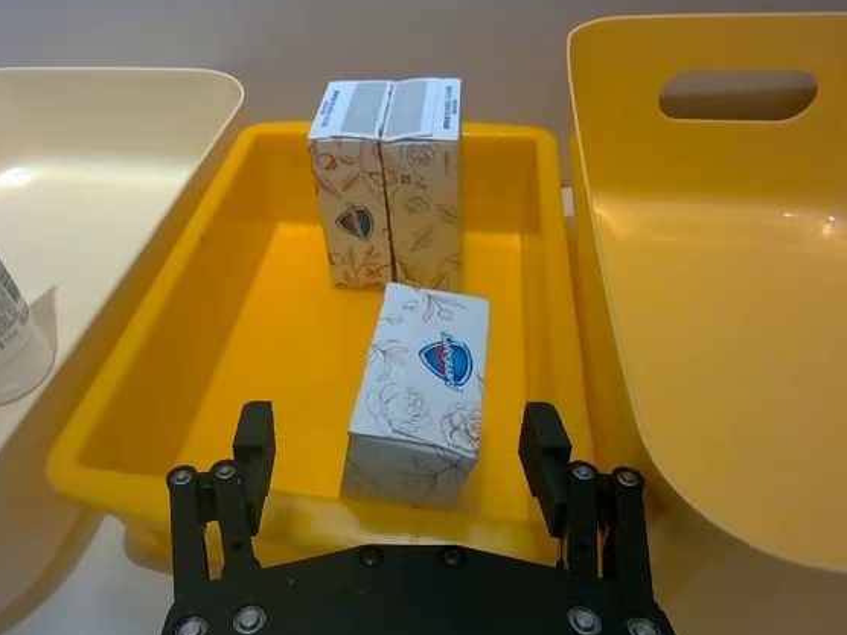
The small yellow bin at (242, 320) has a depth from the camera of 33.9 cm.
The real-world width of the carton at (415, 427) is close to 3.4 cm.
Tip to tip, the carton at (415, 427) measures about 6.6 cm.
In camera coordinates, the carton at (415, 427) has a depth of 16.2 cm.
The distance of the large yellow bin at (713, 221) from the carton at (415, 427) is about 30.5 cm.
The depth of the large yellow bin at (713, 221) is 37.1 cm.
